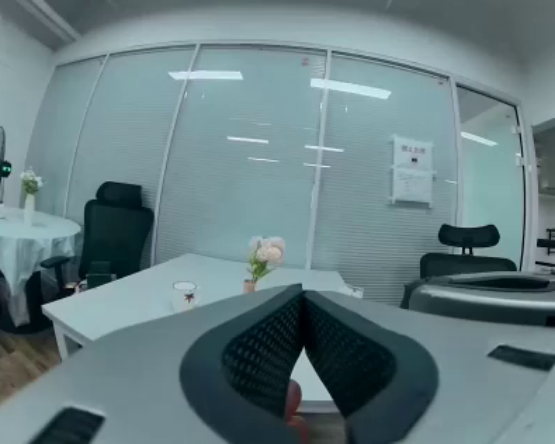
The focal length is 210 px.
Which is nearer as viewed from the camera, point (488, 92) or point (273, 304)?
point (273, 304)

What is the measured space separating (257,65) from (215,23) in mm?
663

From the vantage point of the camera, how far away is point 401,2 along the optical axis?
114.2 centimetres

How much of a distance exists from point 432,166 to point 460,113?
62.6cm

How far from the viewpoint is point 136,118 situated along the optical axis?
1474 mm

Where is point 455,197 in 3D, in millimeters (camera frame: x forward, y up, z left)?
(1267, 133, -1339)

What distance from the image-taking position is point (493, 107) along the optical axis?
3.857 feet

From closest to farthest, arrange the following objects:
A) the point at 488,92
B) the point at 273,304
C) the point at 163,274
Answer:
1. the point at 273,304
2. the point at 163,274
3. the point at 488,92

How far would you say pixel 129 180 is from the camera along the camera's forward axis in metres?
1.510

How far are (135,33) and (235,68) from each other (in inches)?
50.64

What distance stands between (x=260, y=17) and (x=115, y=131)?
158.0 cm

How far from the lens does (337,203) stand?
1360mm

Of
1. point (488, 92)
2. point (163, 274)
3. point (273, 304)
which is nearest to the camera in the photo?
point (273, 304)

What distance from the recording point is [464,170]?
124.3 cm

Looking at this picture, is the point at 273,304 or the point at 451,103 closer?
the point at 273,304

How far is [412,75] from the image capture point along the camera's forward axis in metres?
1.227

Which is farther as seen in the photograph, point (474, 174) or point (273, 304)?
point (474, 174)

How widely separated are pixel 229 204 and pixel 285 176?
42.2cm

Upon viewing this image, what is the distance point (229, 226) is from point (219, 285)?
52.3 centimetres

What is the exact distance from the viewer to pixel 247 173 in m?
1.402

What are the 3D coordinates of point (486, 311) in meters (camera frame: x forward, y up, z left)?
(0.070, -0.047, -0.094)

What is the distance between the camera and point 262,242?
684mm

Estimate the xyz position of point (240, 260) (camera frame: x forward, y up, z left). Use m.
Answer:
(1.443, -0.260, 0.244)
